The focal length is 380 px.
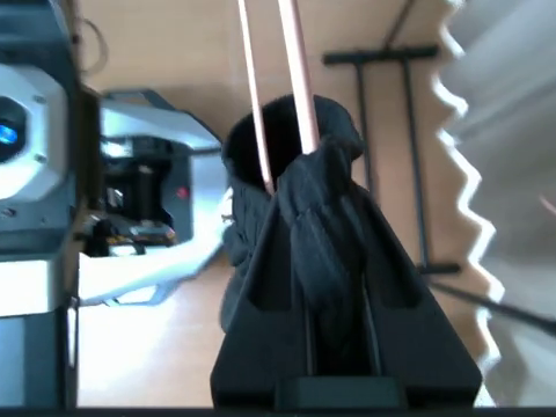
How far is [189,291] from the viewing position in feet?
4.16

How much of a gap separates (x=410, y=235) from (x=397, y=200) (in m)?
0.12

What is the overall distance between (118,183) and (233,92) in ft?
1.53

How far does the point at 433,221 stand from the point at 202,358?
35.46 inches

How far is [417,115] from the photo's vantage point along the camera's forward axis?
1214mm

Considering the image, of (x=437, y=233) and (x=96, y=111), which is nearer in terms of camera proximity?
(x=96, y=111)

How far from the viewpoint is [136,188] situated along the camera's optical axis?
106.5 cm

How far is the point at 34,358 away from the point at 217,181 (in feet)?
2.31

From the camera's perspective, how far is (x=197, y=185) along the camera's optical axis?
3.369 feet

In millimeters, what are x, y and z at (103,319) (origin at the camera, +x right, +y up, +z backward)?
(-587, -373, -1263)

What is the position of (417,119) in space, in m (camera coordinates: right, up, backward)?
(0.463, 0.294, -1.213)

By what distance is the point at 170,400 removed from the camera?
125.6 centimetres

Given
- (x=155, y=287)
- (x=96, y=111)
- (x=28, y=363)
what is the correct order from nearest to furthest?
(x=28, y=363), (x=96, y=111), (x=155, y=287)

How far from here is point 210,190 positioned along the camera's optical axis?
102.3 centimetres

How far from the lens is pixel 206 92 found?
1.22 metres

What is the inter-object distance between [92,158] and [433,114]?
107.5 centimetres

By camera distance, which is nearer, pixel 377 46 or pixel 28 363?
pixel 28 363

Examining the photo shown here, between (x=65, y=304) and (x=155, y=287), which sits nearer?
(x=65, y=304)

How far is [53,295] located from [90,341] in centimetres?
104.0

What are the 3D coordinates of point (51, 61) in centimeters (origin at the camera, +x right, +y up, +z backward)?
(-25.3, 16.4, -41.9)

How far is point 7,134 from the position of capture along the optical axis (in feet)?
1.32

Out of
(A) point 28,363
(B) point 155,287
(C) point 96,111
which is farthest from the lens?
(B) point 155,287

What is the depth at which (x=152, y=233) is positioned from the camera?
1093 millimetres
